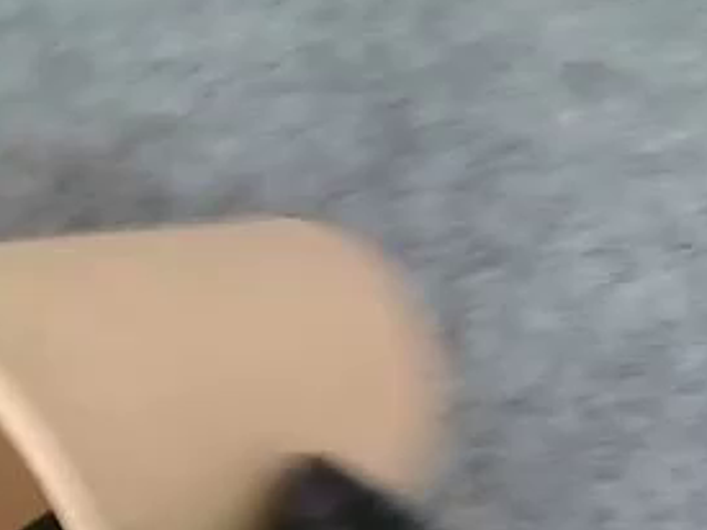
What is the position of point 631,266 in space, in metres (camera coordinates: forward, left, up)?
(0.225, -0.053, 0.000)

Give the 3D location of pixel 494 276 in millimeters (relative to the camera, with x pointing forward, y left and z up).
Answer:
(216, -26, -2)

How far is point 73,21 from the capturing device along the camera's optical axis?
0.208m

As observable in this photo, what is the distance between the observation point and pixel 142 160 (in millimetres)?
204

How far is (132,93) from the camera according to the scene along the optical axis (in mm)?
207

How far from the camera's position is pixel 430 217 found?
21.6 centimetres

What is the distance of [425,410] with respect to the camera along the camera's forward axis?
0.667 feet

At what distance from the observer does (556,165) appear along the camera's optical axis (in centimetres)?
22.7

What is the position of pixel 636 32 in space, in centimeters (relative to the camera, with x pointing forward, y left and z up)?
(24.1, -5.7, 4.7)

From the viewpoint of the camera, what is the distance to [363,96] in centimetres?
22.0

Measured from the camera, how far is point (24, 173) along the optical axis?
197 millimetres

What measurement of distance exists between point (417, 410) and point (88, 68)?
3.31 inches

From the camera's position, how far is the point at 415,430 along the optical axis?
0.628ft
